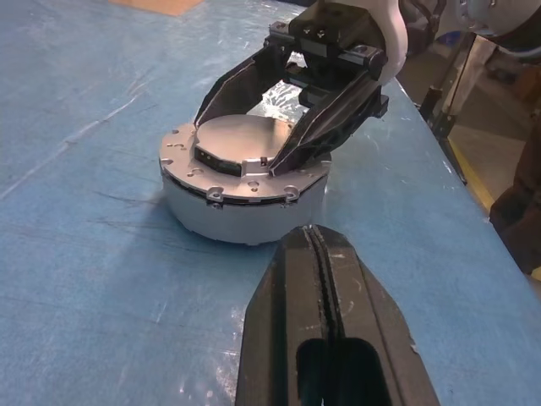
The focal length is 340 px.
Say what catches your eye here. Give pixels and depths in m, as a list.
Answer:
- motor housing (241, 199): 0.154 m

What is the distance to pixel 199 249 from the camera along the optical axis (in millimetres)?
173

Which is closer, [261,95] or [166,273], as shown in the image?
[166,273]

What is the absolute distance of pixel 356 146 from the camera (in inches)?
11.32

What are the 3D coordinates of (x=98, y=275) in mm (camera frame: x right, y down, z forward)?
(-80, 32, 152)

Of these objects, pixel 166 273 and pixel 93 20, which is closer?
pixel 166 273

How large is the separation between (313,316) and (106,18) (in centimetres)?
53.7

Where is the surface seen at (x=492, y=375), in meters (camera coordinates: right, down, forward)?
(0.099, 0.076, 0.148)

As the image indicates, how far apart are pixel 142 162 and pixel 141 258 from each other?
0.082 meters

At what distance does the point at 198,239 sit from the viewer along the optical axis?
0.583 ft

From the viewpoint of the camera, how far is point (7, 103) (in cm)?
24.8

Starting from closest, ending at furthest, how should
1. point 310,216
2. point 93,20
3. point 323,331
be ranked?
1. point 323,331
2. point 310,216
3. point 93,20

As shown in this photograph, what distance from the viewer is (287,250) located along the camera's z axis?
7.9cm

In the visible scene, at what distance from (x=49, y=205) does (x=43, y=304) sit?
0.207 ft

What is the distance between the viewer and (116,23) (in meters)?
0.441

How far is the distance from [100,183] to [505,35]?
315 mm

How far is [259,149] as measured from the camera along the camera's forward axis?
172 mm

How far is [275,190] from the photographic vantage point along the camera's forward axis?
0.157 meters
